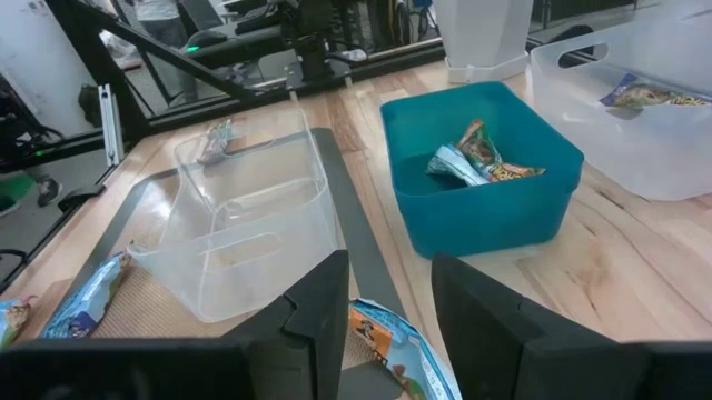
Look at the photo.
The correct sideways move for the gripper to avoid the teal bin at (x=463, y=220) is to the left.
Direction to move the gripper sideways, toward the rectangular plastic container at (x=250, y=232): left.
